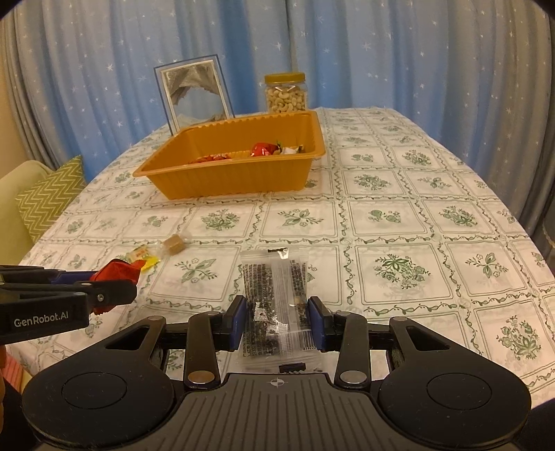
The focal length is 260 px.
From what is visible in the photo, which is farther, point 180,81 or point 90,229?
point 180,81

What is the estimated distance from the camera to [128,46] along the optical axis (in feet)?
2.186

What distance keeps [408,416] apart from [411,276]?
19.8 cm

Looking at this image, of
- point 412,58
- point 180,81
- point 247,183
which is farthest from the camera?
point 412,58

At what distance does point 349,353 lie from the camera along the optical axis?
0.068 m

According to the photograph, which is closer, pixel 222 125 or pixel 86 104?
pixel 222 125

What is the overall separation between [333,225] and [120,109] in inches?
40.94

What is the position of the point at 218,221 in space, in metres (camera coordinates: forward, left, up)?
(0.320, 0.073, 0.023)

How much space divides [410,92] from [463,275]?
85.0 centimetres

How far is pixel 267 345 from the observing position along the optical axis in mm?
125

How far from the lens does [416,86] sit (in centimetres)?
72.2

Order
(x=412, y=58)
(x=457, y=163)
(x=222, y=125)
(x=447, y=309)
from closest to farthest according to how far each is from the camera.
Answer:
(x=447, y=309) < (x=457, y=163) < (x=222, y=125) < (x=412, y=58)

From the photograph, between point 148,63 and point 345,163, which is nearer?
point 345,163

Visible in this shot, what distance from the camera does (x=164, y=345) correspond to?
7.9cm

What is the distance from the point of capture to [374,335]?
8.4cm

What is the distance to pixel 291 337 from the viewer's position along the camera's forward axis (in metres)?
0.126

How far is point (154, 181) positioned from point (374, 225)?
0.308 metres

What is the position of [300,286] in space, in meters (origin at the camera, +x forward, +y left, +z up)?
(0.143, -0.013, -0.026)

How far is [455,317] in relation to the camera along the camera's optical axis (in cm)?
17.0

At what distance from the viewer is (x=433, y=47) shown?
0.599 metres

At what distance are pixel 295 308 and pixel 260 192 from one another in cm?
25.5

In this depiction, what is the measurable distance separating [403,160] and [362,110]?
15.46 inches

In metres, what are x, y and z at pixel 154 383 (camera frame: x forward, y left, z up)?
(0.051, 0.030, -0.035)
